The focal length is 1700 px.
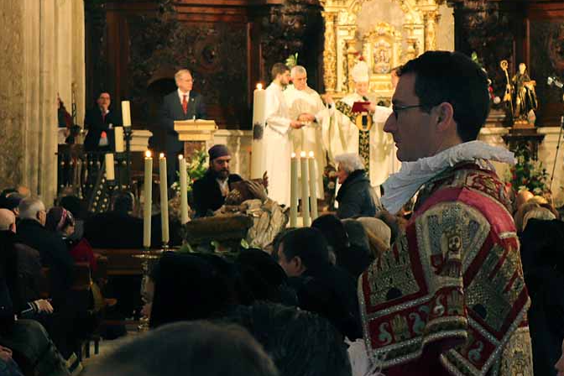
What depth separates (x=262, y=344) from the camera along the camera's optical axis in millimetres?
2541

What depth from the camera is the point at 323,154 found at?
2247 cm

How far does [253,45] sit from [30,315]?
19702mm

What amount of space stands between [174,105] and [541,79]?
628 cm

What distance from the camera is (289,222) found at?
11.2 metres

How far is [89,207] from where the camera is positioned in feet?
63.5

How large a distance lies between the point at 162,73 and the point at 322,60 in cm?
263

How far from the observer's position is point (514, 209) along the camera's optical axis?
16767 mm

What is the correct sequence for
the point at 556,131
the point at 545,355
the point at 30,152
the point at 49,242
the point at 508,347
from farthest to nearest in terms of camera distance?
the point at 556,131 > the point at 30,152 > the point at 49,242 > the point at 545,355 > the point at 508,347

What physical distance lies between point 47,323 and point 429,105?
206 inches

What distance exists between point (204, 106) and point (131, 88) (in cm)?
134

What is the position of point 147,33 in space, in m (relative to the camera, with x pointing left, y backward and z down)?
(2.13, -26.78, -2.43)

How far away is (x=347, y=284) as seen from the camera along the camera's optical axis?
6003 mm

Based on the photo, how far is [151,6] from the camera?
26839 mm

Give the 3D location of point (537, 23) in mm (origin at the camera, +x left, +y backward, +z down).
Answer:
(-4104, -27293, -2635)

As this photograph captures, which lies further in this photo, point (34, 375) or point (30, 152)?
point (30, 152)

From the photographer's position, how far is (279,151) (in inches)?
861

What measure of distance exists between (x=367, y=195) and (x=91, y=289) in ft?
10.7

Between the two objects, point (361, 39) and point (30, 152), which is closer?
point (30, 152)

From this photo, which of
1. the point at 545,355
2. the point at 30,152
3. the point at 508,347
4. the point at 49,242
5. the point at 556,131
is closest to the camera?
the point at 508,347

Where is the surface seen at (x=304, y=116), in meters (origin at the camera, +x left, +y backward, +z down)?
(-0.27, -20.53, -0.87)

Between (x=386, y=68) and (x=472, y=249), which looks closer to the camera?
(x=472, y=249)

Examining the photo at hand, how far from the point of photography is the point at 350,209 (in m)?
12.7
